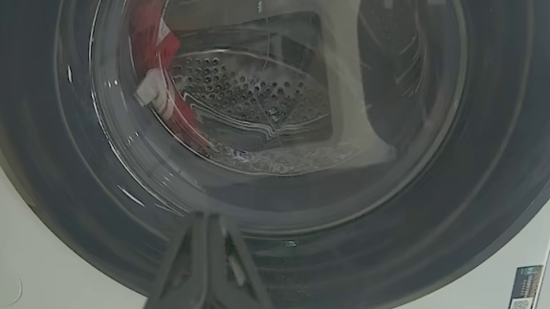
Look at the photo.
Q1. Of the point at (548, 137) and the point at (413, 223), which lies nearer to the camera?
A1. the point at (548, 137)

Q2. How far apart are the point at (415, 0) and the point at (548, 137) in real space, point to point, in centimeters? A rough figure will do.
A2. about 13 centimeters

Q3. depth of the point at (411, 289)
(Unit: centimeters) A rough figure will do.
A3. about 39 centimeters

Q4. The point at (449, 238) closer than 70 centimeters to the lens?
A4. yes

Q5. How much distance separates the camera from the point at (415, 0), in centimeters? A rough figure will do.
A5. about 34 centimeters

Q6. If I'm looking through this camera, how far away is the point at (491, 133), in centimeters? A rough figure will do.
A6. about 35 centimeters

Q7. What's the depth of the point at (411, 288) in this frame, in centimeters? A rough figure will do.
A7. about 39 centimeters

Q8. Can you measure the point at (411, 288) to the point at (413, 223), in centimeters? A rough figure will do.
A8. about 5 centimeters

